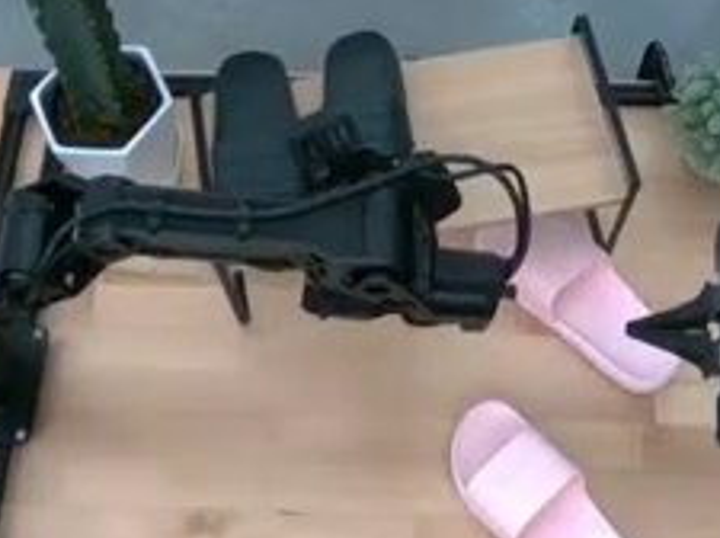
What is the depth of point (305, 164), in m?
0.818
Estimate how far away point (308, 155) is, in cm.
81.3
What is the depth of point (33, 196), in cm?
73.2
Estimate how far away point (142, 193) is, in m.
0.694
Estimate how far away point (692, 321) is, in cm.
87.9
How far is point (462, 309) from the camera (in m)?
0.780
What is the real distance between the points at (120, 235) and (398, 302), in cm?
19.8
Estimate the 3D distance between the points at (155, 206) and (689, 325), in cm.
46.8
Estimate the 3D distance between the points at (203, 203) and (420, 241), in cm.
16.4
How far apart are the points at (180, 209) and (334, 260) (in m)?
0.110
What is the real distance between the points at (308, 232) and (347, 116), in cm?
13.6
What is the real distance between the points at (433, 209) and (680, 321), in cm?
23.7
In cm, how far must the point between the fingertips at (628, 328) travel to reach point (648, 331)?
1.9
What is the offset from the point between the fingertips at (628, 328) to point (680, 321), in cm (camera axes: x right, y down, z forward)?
4.2, -0.6, -1.1
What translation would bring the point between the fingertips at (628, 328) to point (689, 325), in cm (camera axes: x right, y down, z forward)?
5.3, -0.3, 0.0
